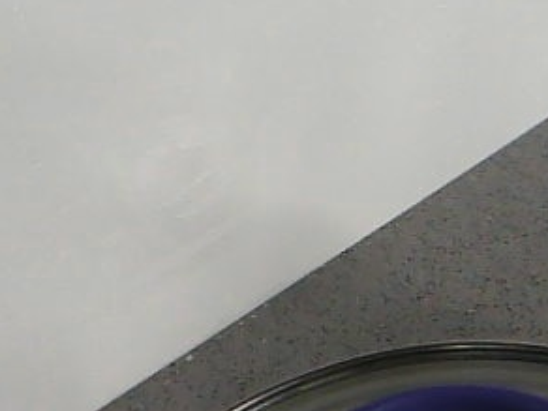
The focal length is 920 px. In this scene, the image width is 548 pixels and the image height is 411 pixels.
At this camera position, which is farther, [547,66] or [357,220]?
[547,66]

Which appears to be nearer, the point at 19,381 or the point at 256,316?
the point at 19,381

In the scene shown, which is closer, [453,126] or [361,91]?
[361,91]

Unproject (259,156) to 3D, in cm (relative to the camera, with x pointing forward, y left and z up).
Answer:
(44.7, 0.6, 2.3)

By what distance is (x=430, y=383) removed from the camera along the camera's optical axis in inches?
8.53

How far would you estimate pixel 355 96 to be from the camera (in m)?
0.47

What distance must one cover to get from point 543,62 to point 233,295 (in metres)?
0.25

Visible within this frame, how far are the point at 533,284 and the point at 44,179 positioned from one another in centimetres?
24.2

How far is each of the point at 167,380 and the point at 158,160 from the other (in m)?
0.11

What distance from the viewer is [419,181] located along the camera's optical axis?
0.53m

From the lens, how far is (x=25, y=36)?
35.3 cm

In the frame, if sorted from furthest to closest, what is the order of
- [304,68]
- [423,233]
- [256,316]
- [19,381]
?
[423,233], [256,316], [304,68], [19,381]

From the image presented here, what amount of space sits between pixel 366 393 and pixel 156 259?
0.763ft

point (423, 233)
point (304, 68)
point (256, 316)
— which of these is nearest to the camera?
point (304, 68)

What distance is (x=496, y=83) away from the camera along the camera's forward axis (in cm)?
54.5

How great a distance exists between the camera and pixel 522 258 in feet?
1.57

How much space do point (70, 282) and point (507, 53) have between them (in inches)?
11.37

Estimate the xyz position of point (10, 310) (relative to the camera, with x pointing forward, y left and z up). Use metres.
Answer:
(0.392, 0.106, -0.043)

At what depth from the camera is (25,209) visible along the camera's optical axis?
14.90 inches

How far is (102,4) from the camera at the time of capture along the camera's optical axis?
1.205 feet

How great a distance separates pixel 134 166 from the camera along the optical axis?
15.87 inches

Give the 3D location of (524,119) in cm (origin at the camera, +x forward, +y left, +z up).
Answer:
(57.7, -15.9, 5.5)

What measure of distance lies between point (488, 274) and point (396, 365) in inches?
10.38
